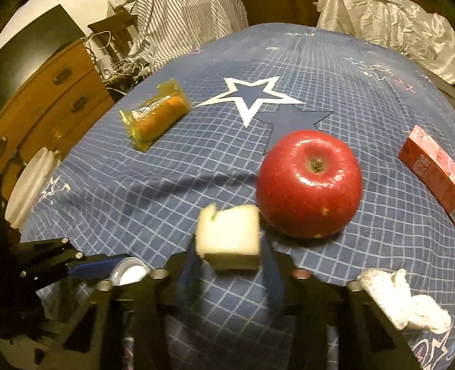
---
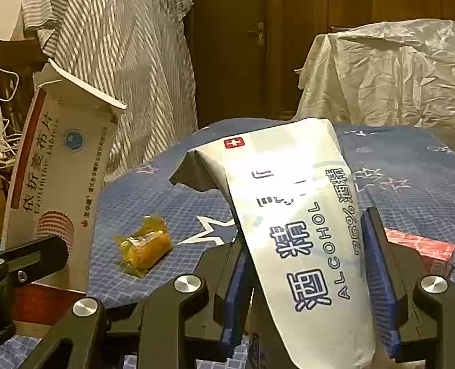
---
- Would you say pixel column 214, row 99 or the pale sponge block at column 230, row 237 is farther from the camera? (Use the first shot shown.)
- Pixel column 214, row 99.
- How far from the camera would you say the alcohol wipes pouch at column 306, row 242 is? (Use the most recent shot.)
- ~97 millimeters.
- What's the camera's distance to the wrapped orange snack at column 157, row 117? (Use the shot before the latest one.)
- ~219 millimeters.
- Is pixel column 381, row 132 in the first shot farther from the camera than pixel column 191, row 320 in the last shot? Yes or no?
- Yes.
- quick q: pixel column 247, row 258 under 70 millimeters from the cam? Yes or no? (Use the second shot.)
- No.
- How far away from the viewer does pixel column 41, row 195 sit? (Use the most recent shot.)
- ~192 millimeters.
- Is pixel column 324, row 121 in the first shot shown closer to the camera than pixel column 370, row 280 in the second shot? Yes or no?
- No.
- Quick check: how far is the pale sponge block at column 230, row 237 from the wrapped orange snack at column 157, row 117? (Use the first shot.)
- ~193 millimeters.
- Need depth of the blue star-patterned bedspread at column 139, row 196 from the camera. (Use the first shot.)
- ~174 millimeters.
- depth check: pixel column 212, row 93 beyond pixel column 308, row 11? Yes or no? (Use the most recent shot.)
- Yes.
